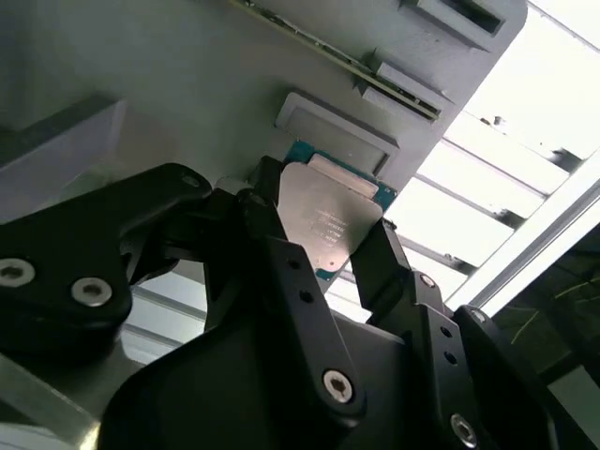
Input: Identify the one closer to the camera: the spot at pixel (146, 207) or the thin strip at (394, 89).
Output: The spot at pixel (146, 207).
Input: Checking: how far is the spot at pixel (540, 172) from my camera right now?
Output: 19.4 cm.
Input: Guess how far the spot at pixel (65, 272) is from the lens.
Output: 6.2 cm.
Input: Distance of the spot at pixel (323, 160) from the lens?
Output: 13.5 cm.
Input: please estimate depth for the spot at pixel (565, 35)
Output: 15.9 cm.
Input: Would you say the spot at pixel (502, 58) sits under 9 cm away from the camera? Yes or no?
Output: No.
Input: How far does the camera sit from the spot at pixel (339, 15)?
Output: 15.3 cm.
